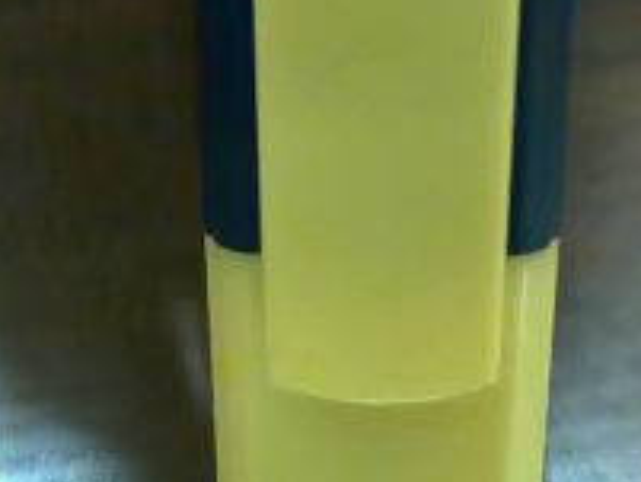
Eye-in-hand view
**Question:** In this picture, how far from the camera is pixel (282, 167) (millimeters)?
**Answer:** about 66 millimeters

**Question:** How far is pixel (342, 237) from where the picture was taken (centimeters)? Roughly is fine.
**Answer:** about 7 centimeters

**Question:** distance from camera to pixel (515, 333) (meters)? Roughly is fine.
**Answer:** about 0.07 meters

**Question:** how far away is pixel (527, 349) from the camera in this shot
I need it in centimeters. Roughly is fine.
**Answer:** about 7 centimeters

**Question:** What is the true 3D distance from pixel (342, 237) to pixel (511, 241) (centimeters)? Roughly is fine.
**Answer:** about 1 centimeter

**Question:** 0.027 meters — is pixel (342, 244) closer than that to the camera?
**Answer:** nope

